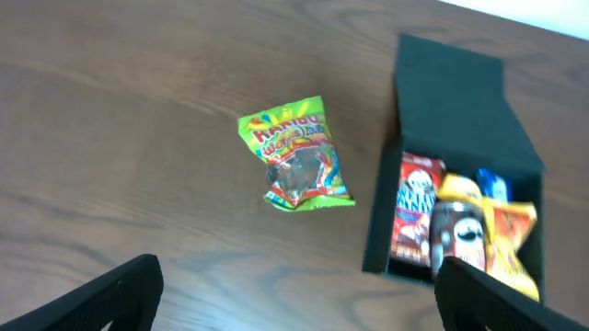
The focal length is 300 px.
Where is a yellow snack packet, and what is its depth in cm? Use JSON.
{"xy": [458, 188], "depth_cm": 40.0}
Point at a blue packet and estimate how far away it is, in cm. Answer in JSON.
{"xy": [493, 185], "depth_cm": 41.8}
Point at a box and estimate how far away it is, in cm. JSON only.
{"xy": [458, 123], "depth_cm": 42.7}
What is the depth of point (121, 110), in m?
0.455
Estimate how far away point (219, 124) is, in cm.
46.1
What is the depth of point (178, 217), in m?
0.416
